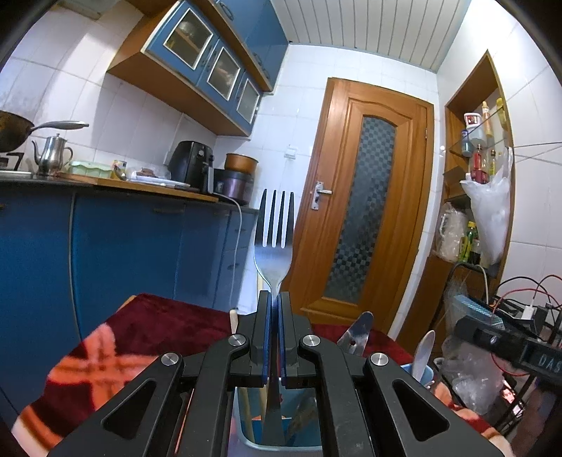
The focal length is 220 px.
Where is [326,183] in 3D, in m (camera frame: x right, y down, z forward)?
(0.289, -0.284, 1.339)

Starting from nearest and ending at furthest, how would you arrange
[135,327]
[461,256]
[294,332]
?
[294,332], [135,327], [461,256]

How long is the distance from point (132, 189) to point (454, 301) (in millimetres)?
951

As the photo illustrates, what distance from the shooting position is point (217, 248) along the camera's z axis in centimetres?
110.8

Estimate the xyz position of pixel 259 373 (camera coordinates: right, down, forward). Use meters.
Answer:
(-0.008, 0.052, 0.066)

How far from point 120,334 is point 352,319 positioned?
4.606 ft

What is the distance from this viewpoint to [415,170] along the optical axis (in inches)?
49.21

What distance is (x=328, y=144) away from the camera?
1.327 metres

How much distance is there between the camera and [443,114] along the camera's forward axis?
1.144m

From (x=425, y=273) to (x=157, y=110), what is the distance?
74.11 inches

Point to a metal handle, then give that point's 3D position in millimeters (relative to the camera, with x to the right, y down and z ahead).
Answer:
(356, 333), at (56, 76, 138)

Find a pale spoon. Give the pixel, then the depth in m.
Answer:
[423, 355], 0.151 m

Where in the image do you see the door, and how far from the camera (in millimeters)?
(366, 210), 1326 millimeters

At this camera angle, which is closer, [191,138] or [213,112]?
[213,112]

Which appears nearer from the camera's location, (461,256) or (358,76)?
(461,256)

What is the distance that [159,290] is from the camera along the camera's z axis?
0.716 metres

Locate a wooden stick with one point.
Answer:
(233, 320)

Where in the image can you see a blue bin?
(246,414)

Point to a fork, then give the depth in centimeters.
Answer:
(273, 259), 13.0 centimeters

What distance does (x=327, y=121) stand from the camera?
4.365 feet

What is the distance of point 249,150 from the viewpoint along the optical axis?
155.7cm

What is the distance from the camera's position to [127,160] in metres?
0.888

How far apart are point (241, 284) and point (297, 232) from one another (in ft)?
1.895
